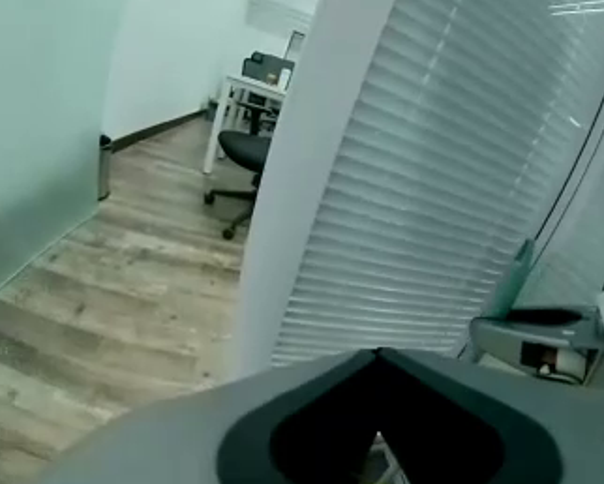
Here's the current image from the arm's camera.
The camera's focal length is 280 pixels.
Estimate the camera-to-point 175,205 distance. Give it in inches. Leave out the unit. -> 64.9
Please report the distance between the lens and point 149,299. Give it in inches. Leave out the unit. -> 40.6
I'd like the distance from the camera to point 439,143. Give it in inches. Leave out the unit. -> 12.8
